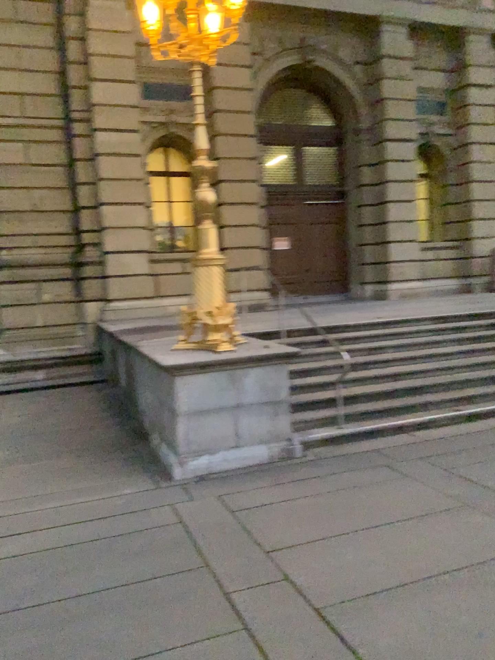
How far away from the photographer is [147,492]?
4.86 m

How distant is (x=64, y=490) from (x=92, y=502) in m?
0.44

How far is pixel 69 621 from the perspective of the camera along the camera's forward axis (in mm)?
3016

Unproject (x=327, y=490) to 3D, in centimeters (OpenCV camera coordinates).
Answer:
(69, 143, 469)

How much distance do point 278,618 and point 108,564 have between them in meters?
1.27

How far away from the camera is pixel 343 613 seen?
295cm

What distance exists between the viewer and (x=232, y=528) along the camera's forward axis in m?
4.07

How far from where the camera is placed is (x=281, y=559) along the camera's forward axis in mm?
3576

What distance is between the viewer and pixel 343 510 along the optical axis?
4.27m

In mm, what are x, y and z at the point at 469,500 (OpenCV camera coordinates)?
(1733, 1379, 4266)

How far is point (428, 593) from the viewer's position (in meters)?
3.09

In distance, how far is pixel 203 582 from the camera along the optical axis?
3348 mm

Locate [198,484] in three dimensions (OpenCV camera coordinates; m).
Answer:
(-0.44, 1.47, 4.99)

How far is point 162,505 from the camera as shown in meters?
4.57
